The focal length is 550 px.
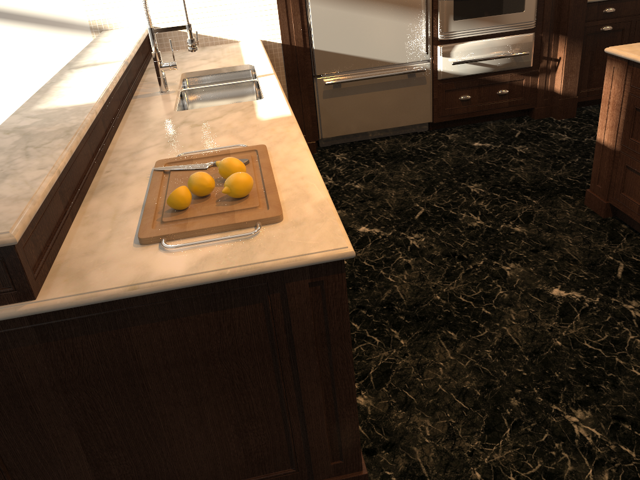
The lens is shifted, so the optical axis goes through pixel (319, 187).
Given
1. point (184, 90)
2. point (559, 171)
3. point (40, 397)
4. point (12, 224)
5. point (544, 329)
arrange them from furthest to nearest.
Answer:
point (559, 171) > point (184, 90) > point (544, 329) > point (40, 397) > point (12, 224)

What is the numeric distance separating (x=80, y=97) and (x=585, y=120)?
12.4ft

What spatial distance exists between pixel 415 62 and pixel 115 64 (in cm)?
231

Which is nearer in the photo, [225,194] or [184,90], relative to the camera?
[225,194]

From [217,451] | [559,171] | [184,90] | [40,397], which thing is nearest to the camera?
[40,397]

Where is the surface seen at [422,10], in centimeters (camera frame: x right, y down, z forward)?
(74, -128, 398)

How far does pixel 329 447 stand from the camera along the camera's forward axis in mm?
1636

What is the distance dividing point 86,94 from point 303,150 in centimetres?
93

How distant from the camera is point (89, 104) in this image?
2031 millimetres

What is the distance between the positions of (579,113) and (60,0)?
156 inches

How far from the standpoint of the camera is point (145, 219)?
59.7 inches

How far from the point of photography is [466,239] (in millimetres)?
2989

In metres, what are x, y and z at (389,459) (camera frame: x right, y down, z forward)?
(0.23, 0.90, 1.83)

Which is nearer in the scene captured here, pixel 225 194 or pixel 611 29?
pixel 225 194

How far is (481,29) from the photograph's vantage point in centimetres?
409

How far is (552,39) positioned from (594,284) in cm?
239

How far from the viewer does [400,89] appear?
4.20m

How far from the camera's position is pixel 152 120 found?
94.6 inches

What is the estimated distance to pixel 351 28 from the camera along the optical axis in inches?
155

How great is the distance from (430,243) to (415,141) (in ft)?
4.89

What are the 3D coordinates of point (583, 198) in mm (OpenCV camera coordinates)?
(1560, 63, 3267)

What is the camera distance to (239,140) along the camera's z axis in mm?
2069

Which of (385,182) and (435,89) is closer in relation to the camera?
(385,182)
